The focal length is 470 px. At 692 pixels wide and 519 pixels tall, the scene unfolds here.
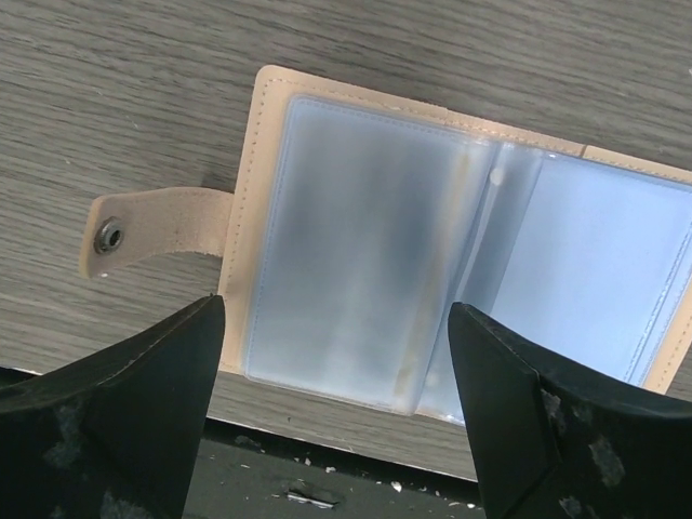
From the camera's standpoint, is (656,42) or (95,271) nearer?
(95,271)

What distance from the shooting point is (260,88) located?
0.461 ft

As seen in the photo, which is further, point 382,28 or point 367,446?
point 367,446

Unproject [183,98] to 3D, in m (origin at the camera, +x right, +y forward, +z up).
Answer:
(-0.050, 0.143, 0.050)

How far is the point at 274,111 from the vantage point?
0.141m

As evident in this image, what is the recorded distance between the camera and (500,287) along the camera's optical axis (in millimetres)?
154

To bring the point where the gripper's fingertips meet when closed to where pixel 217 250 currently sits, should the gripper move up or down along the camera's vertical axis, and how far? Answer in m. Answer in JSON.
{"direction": "up", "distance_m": 0.020}

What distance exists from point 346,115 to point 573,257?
0.086 m

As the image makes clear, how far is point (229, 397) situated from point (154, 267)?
2.18 inches

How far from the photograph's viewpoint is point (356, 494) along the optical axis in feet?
0.607

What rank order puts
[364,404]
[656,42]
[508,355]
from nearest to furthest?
[508,355] → [656,42] → [364,404]

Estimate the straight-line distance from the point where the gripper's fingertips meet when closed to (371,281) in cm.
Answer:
1.7

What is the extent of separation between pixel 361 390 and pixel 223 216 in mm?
77

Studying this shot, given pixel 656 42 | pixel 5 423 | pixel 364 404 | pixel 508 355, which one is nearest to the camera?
pixel 5 423

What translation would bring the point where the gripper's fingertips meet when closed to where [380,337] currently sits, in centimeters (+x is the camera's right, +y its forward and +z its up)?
(1.6, 1.1, -0.9)

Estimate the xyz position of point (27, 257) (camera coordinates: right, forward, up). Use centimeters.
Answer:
(-11.0, 15.9, 0.1)

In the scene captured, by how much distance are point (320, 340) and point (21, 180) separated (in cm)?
11.2

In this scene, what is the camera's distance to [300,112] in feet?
0.462

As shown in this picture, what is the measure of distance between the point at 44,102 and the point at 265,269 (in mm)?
86

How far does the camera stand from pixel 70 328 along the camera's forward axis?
16.7 centimetres

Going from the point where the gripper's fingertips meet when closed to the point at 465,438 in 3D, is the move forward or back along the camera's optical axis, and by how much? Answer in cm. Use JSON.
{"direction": "forward", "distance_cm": 2.7}

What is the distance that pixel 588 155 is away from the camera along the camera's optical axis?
14.5 centimetres

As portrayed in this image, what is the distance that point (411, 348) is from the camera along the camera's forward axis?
161 mm

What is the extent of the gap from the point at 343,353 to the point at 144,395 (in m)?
0.081

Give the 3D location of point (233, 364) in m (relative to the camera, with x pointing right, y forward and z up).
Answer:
(-0.040, 0.166, -0.038)

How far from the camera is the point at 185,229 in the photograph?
14.3cm

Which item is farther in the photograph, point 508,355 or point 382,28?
point 382,28
